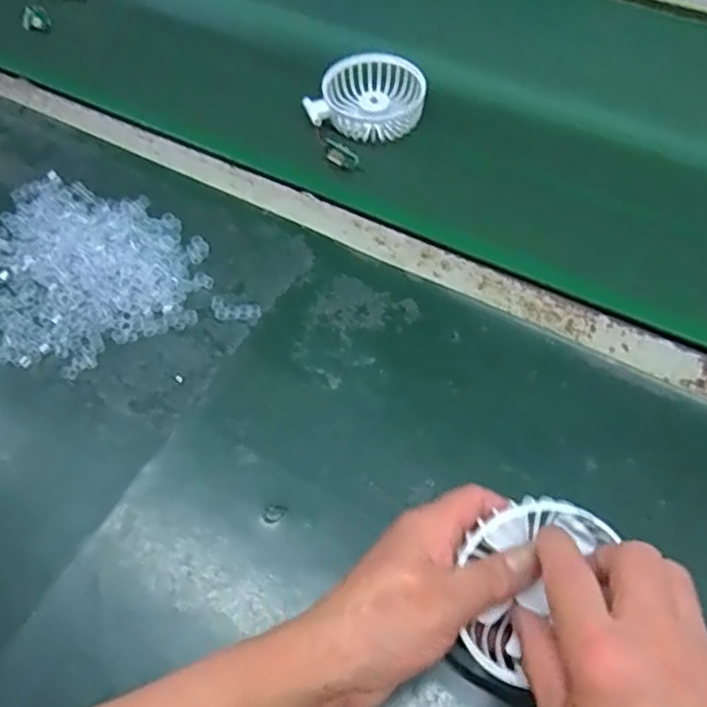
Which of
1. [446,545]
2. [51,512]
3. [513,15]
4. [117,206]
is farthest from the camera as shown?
[513,15]

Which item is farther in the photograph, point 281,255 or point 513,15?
point 513,15

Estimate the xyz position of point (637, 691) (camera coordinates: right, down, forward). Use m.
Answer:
(0.104, 0.124, 0.248)

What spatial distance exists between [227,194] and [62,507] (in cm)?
27.6

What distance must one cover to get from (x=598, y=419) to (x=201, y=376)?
0.268 m

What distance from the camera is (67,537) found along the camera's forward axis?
16.41 inches

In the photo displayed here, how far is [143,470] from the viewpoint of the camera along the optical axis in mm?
438

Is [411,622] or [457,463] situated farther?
[457,463]

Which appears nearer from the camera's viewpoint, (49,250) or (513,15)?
(49,250)

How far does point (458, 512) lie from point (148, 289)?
11.26 inches

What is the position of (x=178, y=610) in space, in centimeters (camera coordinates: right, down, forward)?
(-10.1, 14.8, 38.9)

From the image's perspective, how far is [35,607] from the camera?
393 millimetres

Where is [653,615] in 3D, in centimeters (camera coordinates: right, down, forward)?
(12.2, 10.7, 27.4)

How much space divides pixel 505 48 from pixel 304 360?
18.97 inches

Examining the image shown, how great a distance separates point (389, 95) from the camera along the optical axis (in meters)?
0.601

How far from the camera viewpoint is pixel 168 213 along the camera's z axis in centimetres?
54.4

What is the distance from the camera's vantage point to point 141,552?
1.328 feet

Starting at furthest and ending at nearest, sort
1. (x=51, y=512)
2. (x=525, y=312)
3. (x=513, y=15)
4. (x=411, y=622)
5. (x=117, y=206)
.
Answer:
(x=513, y=15)
(x=117, y=206)
(x=525, y=312)
(x=51, y=512)
(x=411, y=622)

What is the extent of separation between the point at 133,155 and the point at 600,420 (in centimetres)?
44.0

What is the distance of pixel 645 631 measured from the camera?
267mm

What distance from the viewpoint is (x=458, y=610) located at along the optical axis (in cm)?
30.7

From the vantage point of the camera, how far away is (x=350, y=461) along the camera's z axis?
43.8 centimetres

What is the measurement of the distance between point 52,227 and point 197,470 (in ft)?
0.787
